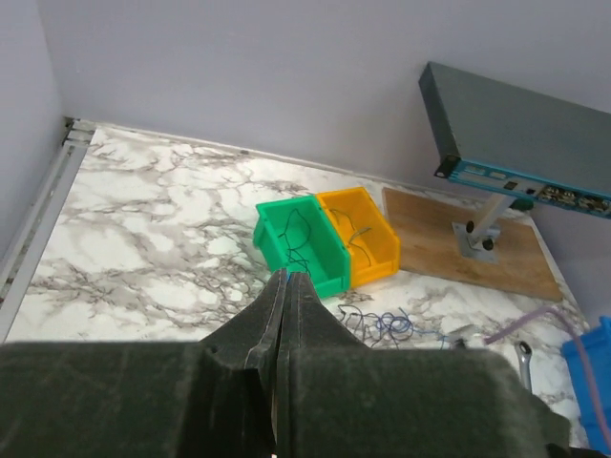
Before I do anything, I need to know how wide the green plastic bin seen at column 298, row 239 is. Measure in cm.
That'd be about 13.0 cm.
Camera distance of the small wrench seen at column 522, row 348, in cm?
About 73.7 cm.
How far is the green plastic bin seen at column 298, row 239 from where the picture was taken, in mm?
Somewhere near 720 mm.
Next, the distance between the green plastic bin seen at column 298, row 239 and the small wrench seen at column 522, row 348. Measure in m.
Best guess: 0.497 m.
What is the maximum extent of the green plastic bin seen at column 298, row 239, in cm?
around 18.9 cm
